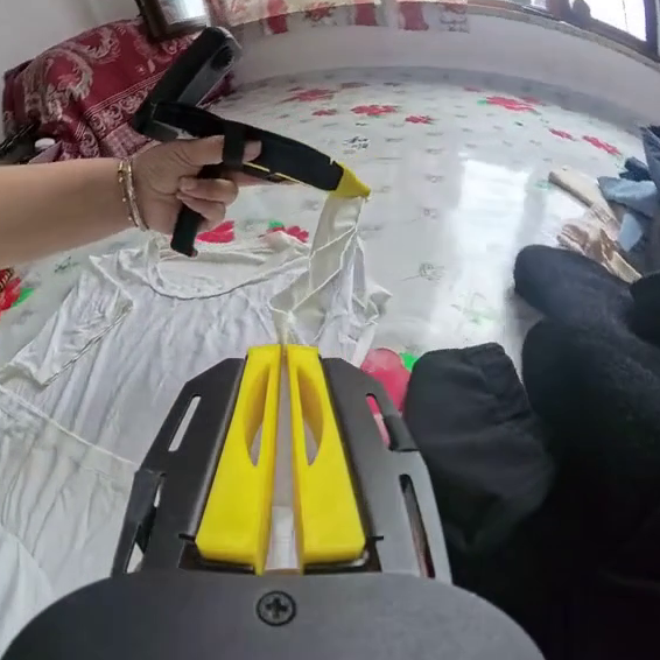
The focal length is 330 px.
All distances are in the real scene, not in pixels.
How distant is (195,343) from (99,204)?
0.21 metres

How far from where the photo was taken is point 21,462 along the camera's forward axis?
271 millimetres

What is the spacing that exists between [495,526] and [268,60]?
2127mm

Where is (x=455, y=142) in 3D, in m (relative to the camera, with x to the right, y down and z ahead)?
(0.341, -0.477, 0.765)

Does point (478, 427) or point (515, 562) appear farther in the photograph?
point (478, 427)

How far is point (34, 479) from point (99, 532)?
133 mm

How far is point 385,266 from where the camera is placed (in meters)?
0.46

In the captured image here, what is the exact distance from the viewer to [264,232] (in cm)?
54.1

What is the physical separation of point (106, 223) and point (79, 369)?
258 millimetres

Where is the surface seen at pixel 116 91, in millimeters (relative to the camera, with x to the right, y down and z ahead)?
(-828, -1044, 982)

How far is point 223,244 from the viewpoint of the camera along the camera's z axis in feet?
1.73

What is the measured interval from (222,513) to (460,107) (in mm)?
1359

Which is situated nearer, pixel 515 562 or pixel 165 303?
pixel 515 562

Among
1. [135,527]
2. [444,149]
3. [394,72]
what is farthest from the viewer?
[394,72]

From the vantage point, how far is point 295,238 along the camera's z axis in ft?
1.59

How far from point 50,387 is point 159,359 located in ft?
0.63

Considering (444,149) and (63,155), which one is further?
(63,155)

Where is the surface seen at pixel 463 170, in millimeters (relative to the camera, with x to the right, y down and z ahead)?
(297, -337, 650)

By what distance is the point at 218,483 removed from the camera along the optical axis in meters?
0.07

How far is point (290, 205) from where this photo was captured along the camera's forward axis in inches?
23.32

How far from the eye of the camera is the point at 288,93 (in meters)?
1.32

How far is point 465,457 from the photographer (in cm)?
22.7

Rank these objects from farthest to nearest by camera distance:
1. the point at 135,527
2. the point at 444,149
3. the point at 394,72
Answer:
the point at 394,72 > the point at 444,149 > the point at 135,527
